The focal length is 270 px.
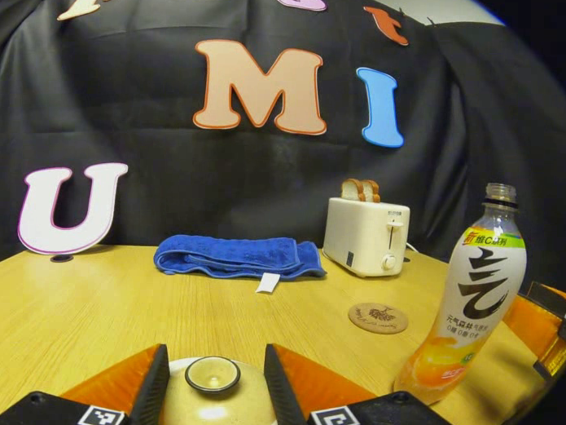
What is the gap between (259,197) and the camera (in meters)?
0.667

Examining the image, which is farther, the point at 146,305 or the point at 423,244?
the point at 423,244

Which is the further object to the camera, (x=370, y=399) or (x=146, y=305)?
(x=146, y=305)

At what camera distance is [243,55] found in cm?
58.5

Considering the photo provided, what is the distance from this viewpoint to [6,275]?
249 millimetres

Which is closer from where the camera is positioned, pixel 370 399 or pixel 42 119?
pixel 370 399

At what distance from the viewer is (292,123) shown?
65.3 centimetres

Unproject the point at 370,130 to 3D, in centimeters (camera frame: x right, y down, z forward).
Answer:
(26.8, -27.0, 71.0)

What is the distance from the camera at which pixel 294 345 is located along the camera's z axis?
0.795 feet

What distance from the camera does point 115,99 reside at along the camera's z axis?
0.528m

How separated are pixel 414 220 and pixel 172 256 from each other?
0.740 metres

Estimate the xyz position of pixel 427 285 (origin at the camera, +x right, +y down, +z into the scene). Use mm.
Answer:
(306, 153, 455)

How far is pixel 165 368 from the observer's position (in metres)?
0.100

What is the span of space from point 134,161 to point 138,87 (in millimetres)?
236

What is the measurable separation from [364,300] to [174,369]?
1.095ft

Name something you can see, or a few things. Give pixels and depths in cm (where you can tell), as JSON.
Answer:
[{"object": "cream lidded teacup", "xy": [213, 413], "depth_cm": 7.8}, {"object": "bottle", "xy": [475, 295]}, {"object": "folded blue towel", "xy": [239, 256], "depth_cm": 49.1}, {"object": "coaster", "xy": [378, 319], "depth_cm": 30.7}]

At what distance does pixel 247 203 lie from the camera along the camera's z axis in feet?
2.170

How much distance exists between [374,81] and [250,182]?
545 millimetres
